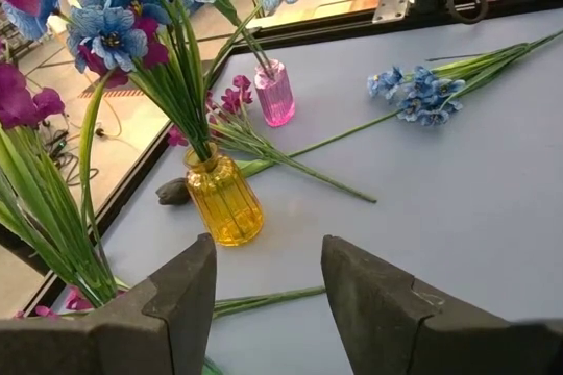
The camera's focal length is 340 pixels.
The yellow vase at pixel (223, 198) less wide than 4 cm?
No
